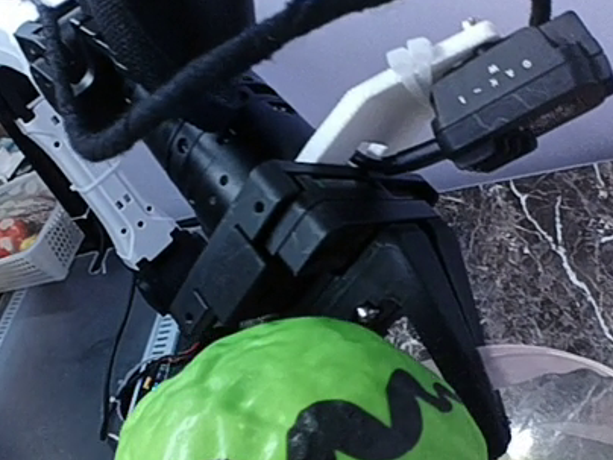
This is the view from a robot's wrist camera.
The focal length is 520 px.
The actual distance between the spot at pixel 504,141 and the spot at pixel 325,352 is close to 8.5 cm.
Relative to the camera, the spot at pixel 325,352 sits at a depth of 8.9 cm.
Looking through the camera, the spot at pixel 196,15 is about 15.1 cm away.
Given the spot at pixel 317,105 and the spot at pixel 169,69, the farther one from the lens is the spot at pixel 317,105.
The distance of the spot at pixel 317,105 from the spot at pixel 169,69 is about 50.5 cm.
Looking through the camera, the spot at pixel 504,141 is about 13.7 cm away.
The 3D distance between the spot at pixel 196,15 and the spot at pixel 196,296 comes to 8.7 cm.
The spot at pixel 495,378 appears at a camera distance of 14.7 cm.
